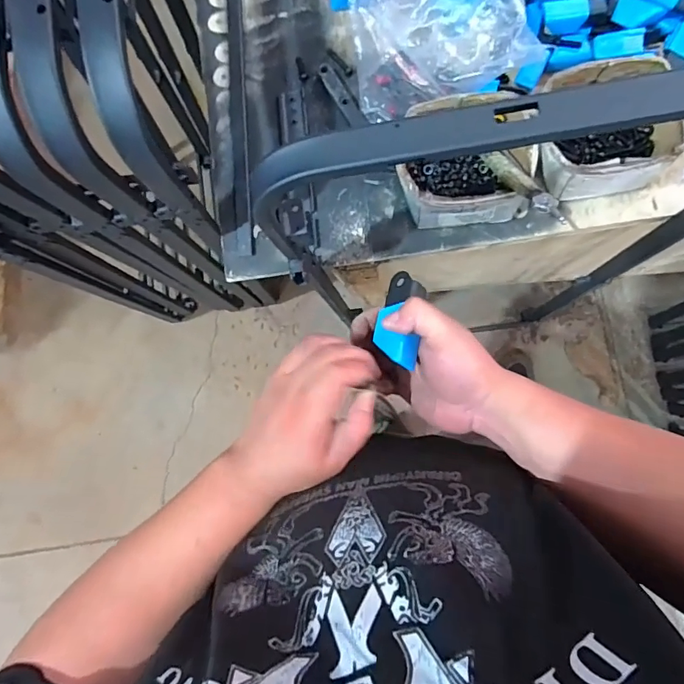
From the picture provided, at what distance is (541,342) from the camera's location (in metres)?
1.377

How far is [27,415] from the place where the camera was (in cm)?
155.7

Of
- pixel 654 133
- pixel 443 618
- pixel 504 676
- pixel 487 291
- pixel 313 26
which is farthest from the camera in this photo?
pixel 487 291

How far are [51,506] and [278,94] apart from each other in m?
1.489

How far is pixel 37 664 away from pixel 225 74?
0.692 metres

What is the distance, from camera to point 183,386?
1.479 m

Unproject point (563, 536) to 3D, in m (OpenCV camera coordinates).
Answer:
(0.136, 0.117, 0.289)

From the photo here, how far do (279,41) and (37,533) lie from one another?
5.250 ft

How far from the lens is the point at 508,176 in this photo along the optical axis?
0.530 m

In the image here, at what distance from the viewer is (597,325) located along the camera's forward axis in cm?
135.8

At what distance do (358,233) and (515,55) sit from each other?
290 mm

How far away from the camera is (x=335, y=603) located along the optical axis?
272 millimetres

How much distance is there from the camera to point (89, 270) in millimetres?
871

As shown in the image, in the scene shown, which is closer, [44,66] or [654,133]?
[44,66]

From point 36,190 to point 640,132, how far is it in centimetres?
72.2

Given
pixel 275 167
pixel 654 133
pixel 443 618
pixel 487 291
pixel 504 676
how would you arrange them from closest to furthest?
pixel 504 676 < pixel 443 618 < pixel 275 167 < pixel 654 133 < pixel 487 291

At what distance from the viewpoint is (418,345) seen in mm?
385

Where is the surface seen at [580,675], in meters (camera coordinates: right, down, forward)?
(0.100, 0.138, 0.202)

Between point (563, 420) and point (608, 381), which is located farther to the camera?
point (608, 381)

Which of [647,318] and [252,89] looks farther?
[647,318]

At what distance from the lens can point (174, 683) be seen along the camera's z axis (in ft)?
0.828

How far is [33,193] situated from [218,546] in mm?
389

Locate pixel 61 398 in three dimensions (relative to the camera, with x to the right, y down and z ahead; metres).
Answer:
(-0.931, 0.182, 1.593)
